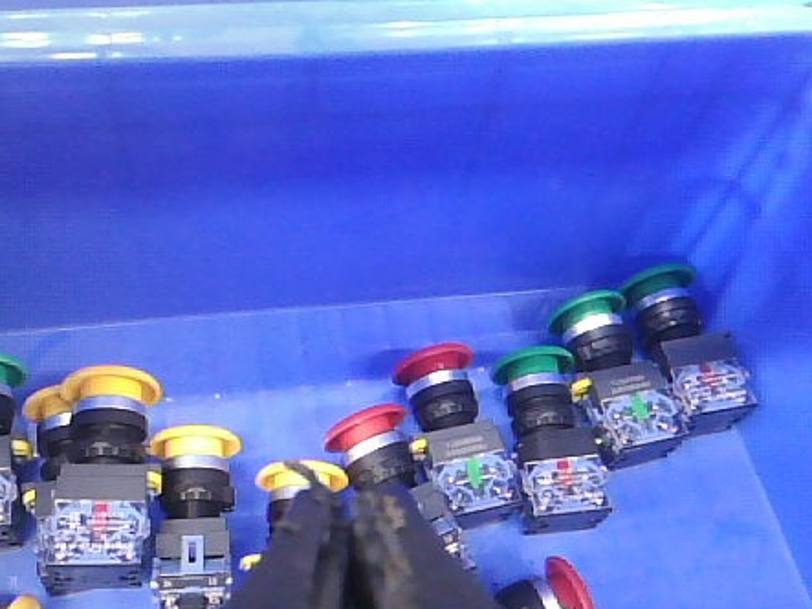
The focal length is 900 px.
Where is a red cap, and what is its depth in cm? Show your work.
Pixel: (444, 356)
Opposite edges: (394, 372), (470, 350)
Span in pixels = √((470 − 394)² + (372 − 350)²) = 79 px
True span ≈ 3.5 cm
Distance from the camera = focal length × true span / span in pixels = 900 × 3.5 / 79 = 39.9 cm
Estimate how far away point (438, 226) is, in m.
0.398
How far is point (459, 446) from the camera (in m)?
0.379
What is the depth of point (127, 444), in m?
0.345
